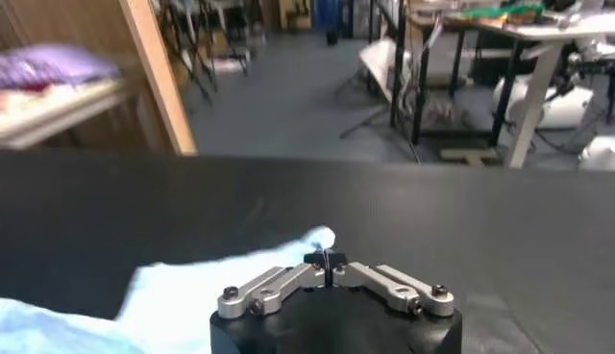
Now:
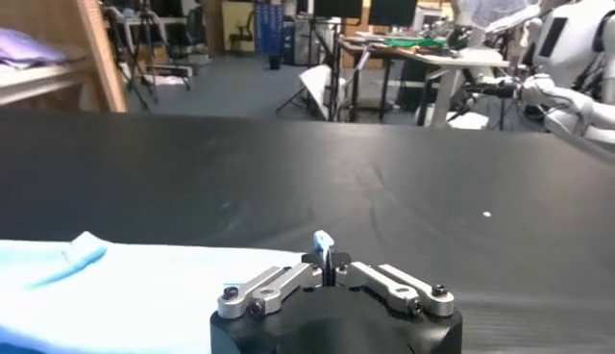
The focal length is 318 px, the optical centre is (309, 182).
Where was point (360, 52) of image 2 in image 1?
[431, 27]
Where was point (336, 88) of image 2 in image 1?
[401, 66]
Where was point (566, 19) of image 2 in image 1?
out of view
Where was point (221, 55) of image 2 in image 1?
[278, 34]
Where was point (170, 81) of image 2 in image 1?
[229, 65]
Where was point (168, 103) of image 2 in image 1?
[227, 90]
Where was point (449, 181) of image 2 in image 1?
out of view
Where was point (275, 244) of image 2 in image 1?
out of view
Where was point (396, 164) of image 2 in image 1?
[526, 260]
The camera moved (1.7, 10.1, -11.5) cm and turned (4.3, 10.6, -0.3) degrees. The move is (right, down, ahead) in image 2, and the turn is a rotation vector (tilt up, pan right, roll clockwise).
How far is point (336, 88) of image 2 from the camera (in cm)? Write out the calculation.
In image 1: (401, 66)
Lens distortion: small
With the camera's turn undone = (401, 66) rotated by (-4.3, -10.6, 0.3) degrees = (339, 96)
Shift in y = 96 - 88 = 8 px, too small to triangulate
Depth by eye ≈ 214.7 cm
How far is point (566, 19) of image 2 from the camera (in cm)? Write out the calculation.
In image 1: out of view, so can't triangulate
Depth by eye ≈ 132.2 cm
